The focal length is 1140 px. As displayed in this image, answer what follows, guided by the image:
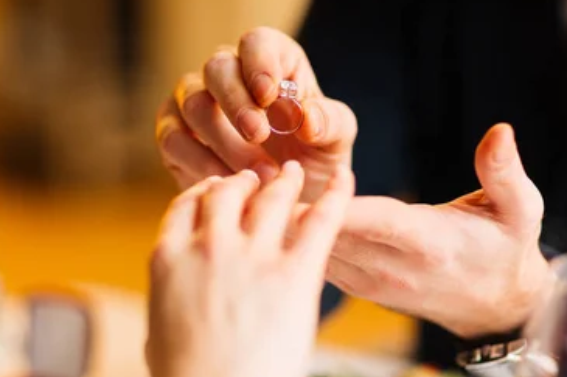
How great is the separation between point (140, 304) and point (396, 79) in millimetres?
388

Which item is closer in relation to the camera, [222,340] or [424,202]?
[222,340]

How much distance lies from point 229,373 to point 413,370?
0.58m

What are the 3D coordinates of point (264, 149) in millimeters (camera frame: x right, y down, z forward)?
(-13, -28, 813)

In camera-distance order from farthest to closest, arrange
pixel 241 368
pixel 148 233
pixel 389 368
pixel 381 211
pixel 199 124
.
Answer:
pixel 148 233, pixel 389 368, pixel 199 124, pixel 381 211, pixel 241 368

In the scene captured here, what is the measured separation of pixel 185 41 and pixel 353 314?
121cm

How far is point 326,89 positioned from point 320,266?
22.4 inches

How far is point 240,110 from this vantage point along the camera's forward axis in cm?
75

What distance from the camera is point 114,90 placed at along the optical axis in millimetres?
3461

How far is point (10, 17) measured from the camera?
3543mm

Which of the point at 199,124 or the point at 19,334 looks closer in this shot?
the point at 199,124

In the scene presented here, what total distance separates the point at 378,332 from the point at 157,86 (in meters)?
1.42

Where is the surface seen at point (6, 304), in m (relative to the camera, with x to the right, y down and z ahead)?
(-0.31, 0.13, 1.28)

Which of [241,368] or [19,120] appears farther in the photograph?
[19,120]

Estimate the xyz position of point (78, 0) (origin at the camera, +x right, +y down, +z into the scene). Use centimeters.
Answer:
(-62, -56, 342)

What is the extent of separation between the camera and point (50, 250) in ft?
10.0

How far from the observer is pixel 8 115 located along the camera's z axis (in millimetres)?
3630

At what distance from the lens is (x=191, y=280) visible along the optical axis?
0.48 meters

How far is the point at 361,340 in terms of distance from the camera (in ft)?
7.80

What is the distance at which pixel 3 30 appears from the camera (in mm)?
3579

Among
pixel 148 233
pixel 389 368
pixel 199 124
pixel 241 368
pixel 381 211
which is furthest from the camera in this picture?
pixel 148 233

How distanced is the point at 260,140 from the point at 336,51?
0.49 meters

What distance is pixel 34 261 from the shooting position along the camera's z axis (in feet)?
9.82
